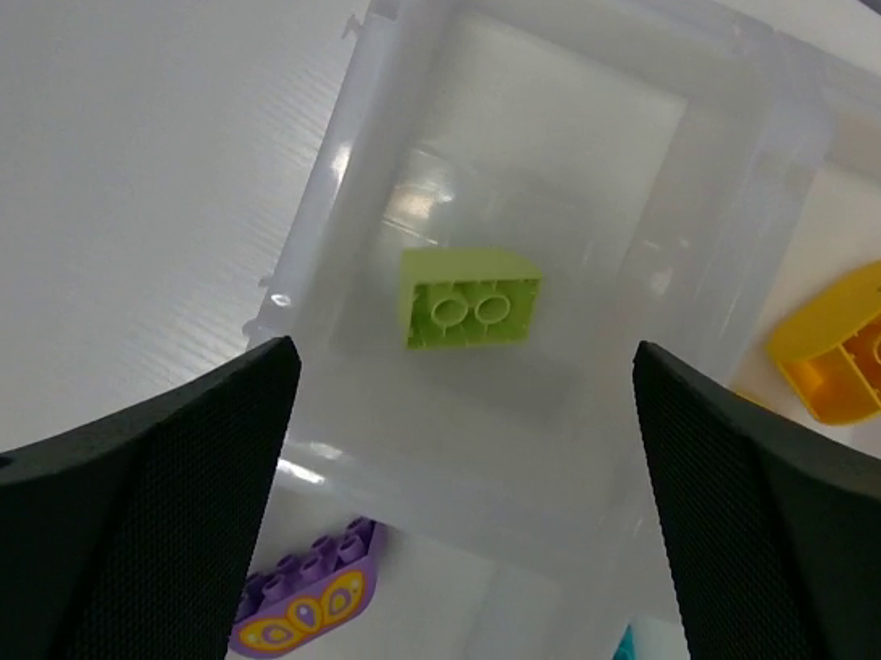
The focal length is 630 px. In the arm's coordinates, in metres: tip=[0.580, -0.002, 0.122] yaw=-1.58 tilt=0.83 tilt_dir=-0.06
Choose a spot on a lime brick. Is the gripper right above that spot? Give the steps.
Lime brick: at (471, 299)
Where the gripper would land: (460, 321)
Gap right in the picture ≈ 0.004 m
Gap up in the picture ≈ 0.008 m
Picture right, in the arm's axes = (cos(yaw), sin(yaw)) = (cos(-1.58), sin(-1.58)) = (-0.009, -1.000)
Picture up, in the arm's axes = (-sin(yaw), cos(yaw)) = (1.000, -0.009)
Move = gap right · picture right + gap up · picture up = 0.004 · (-0.009, -1.000) + 0.008 · (1.000, -0.009) = (0.008, -0.004) m
New position = tip + move = (0.580, -0.002) + (0.008, -0.004) = (0.588, -0.006) m
Distance to move = √(0.008² + (-0.004)²) = 0.009 m
Lined up (within 0.02 m)? 0.009 < 0.02, so yes
